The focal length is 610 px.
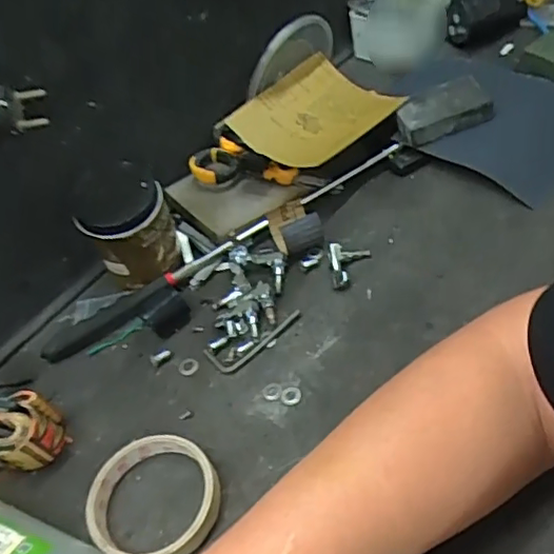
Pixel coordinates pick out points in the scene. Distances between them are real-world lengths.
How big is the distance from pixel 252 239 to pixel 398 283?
144 millimetres

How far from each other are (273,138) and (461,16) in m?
0.270

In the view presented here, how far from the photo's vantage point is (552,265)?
48.4cm

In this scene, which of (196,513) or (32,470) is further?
(32,470)

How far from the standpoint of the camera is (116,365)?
1.655 ft

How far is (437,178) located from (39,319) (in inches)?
14.64

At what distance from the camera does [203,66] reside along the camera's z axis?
60.1 centimetres

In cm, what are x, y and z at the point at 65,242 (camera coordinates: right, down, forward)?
(-17.9, -2.8, 53.7)

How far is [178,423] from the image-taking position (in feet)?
1.488

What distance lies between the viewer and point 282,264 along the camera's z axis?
20.63 inches

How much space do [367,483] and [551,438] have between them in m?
0.112

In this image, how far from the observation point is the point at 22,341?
1.752ft

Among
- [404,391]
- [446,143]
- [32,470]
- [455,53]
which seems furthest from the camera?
[455,53]

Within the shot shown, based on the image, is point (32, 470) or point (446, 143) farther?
point (446, 143)

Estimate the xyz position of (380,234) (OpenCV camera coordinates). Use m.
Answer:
(0.091, -0.037, 0.532)

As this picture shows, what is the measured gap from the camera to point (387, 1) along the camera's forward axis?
653mm

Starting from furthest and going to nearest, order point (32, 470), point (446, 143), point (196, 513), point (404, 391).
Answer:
1. point (446, 143)
2. point (32, 470)
3. point (196, 513)
4. point (404, 391)

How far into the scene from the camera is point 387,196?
566mm

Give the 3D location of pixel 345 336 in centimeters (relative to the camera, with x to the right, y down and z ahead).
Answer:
(5.4, 4.7, 47.5)

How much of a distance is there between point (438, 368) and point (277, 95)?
0.350m

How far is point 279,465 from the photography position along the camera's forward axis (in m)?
0.418

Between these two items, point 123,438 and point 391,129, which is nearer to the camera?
point 123,438

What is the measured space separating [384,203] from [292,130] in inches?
4.37
